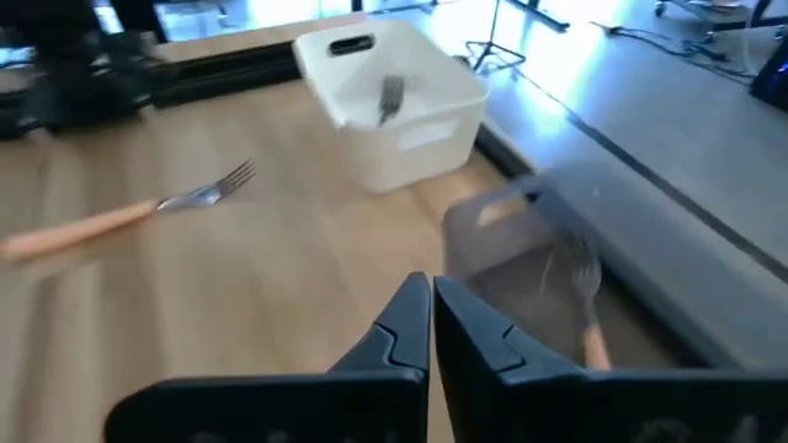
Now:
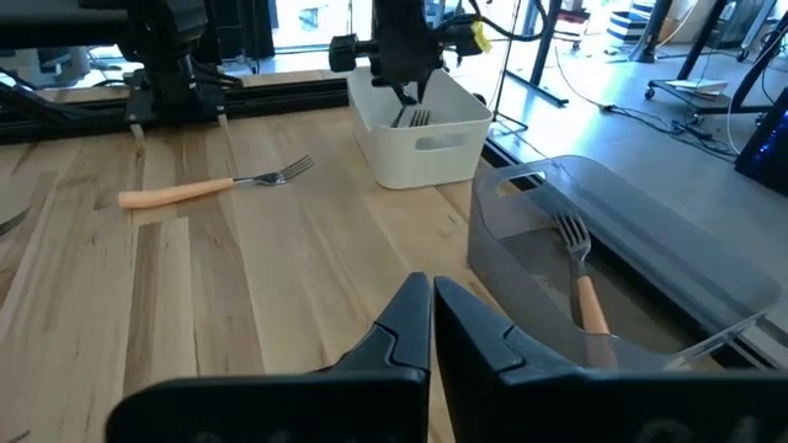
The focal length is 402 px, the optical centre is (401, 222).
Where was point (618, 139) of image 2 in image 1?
[625, 68]
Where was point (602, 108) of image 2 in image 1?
[607, 31]
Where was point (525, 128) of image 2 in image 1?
[522, 60]
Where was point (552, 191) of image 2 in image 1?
[551, 202]
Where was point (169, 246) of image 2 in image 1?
[70, 311]
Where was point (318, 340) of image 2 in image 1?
hidden
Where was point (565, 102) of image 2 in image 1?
[566, 26]
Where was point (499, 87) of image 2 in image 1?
[494, 16]
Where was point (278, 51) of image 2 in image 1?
out of view
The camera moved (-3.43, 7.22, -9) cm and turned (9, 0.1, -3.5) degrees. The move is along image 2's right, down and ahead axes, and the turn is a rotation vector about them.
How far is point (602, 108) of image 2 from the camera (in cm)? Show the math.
In image 1: (607, 31)
Lens distortion: small
Without the rotation = (607, 31) rotated by (-9, -0.1, 3.5) degrees = (603, 116)
Disparity in y = 116 - 108 = 8 px, too small to triangulate
Depth by eye: about 296.0 cm
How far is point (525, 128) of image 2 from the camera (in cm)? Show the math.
In image 1: (522, 60)
Lens distortion: small
Without the rotation = (522, 60) rotated by (-9, -0.1, 3.5) degrees = (523, 137)
Disparity in y = 137 - 128 = 9 px, too small to triangulate
Depth by eye: about 260.8 cm
